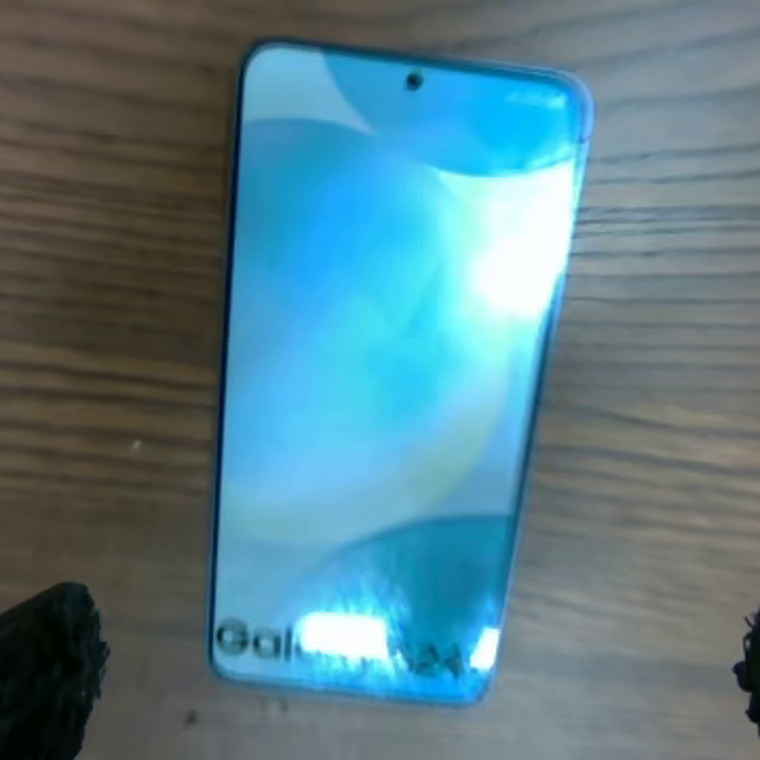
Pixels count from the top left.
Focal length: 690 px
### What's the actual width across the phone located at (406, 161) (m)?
The real-world width of the phone located at (406, 161) is close to 0.074 meters.

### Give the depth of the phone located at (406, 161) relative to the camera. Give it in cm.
Seen from the camera, the phone located at (406, 161) lies at a depth of 14.6 centimeters.

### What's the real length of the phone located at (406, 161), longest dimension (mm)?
Tip to tip, the phone located at (406, 161) measures about 154 millimeters.

